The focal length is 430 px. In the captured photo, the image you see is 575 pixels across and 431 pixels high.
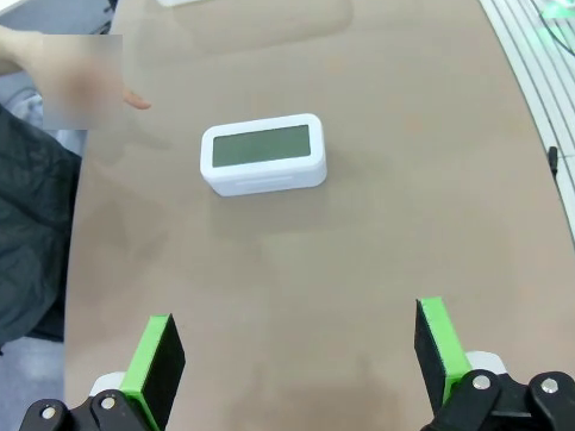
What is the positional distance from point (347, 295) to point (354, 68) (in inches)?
11.56

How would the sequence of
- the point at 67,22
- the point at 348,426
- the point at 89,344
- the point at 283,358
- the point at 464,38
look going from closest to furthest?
the point at 348,426, the point at 283,358, the point at 89,344, the point at 464,38, the point at 67,22

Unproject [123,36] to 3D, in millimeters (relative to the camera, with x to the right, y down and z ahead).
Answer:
(-275, -295, 642)

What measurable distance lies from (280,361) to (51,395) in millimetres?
1376

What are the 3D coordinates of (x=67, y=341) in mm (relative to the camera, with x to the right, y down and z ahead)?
(-267, 155, 466)

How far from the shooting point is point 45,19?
7.298 feet

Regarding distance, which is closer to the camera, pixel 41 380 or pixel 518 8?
pixel 518 8

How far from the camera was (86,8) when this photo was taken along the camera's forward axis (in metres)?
2.190

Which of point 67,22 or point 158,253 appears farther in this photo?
point 67,22

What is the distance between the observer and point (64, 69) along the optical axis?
1.306 feet

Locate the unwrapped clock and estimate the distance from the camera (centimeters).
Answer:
[263, 155], 45.9 centimeters

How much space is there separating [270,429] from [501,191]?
1.167 ft

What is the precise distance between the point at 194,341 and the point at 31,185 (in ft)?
1.193

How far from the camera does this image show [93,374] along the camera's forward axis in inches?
17.54

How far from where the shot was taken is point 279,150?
0.458 metres

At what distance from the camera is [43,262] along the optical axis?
581 millimetres

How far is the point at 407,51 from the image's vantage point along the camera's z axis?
1.756 ft

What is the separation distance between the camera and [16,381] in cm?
139.0
